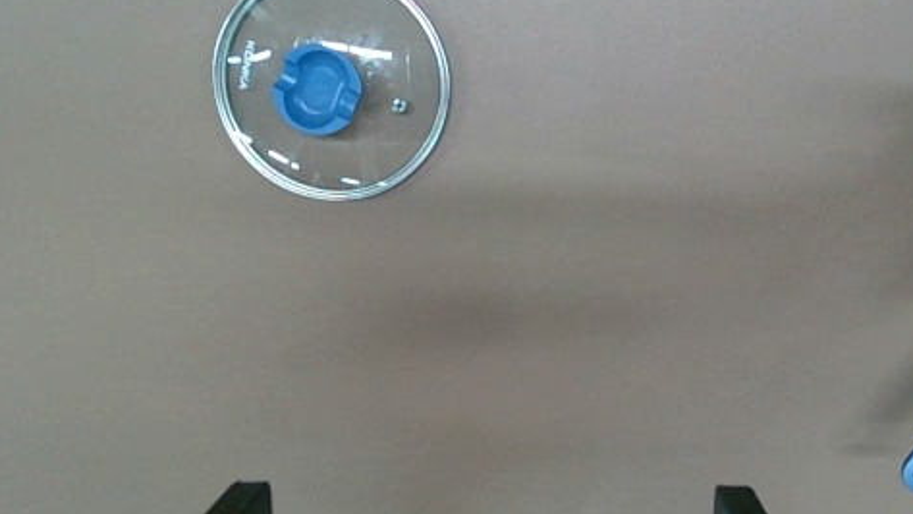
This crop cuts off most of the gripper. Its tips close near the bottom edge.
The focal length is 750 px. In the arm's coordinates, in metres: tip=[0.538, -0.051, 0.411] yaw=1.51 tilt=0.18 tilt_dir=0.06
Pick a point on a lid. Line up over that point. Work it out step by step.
Lid: at (331, 62)
Where the gripper would land: (517, 150)
Error right in the picture ≈ -0.125 m
Error up in the picture ≈ 0.072 m
Picture right, in the arm's axes = (cos(yaw), sin(yaw)) = (cos(1.51), sin(1.51)) = (0.061, 0.998)
Picture up, in the arm's axes = (-sin(yaw), cos(yaw)) = (-0.998, 0.061)
Move = error right * picture right + error up * picture up = -0.125 * (0.061, 0.998) + 0.072 * (-0.998, 0.061) = (-0.079, -0.120) m
Goal = tip + move = (0.538, -0.051) + (-0.079, -0.120) = (0.459, -0.171) m
Length of the move = sqrt((-0.079)^2 + (-0.120)^2) = 0.144 m
Already lined up (within 0.02 m)? 0.144 >= 0.02, so no
